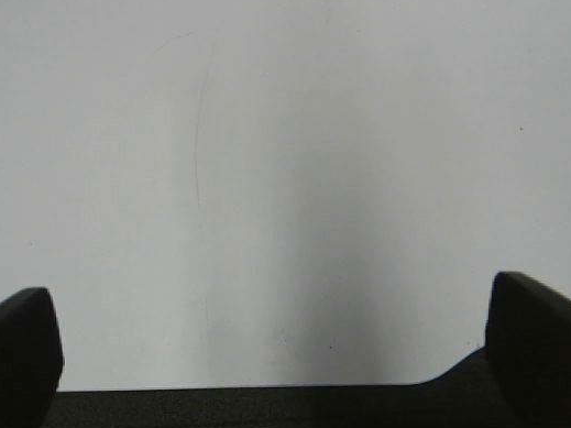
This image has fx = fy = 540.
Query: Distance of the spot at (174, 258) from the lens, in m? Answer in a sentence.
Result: The range from the camera to the spot at (174, 258) is 0.356 metres.
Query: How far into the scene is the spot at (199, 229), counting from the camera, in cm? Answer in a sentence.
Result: In this image, the depth of the spot at (199, 229) is roughly 36.0 centimetres.
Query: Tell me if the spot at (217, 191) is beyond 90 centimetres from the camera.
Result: No
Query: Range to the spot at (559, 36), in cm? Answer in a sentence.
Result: The distance between the lens and the spot at (559, 36) is 39.4 centimetres.
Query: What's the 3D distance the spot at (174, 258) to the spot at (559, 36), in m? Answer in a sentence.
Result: In the real scene, the spot at (174, 258) and the spot at (559, 36) are separated by 0.314 metres, point to point.
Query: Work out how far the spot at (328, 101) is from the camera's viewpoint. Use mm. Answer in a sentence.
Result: The distance from the camera to the spot at (328, 101) is 381 millimetres.
